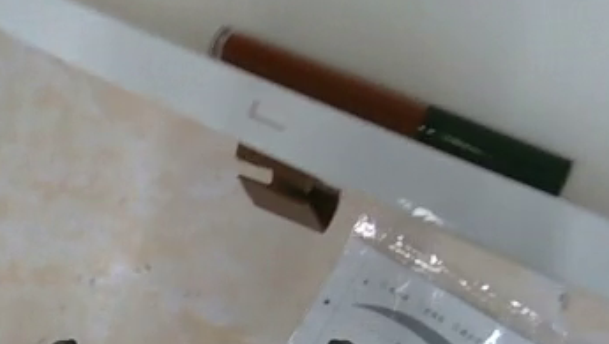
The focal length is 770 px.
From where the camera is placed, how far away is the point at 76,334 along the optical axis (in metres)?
0.329

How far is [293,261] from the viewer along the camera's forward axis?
1.007 ft

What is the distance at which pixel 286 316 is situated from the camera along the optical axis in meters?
0.305

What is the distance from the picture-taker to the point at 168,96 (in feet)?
0.558

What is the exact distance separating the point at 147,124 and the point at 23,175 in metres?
0.067

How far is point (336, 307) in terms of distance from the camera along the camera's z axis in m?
0.300

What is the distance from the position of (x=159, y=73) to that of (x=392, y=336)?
0.162m

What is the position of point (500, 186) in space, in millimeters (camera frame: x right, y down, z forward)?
(37, 3, 150)

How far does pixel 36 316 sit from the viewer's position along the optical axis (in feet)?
1.099

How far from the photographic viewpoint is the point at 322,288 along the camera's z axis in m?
0.303

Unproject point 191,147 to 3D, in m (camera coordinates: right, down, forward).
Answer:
(-0.049, -0.010, 0.325)

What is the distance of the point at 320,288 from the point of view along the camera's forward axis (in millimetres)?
303

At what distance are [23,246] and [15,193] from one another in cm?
2.5

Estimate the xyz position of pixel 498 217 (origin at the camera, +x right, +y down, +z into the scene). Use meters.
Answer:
(0.036, 0.009, 0.149)

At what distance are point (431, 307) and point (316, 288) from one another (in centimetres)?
4.5

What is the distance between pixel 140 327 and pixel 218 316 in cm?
3.7

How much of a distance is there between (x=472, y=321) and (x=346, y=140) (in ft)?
0.497

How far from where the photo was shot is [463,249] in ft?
0.954
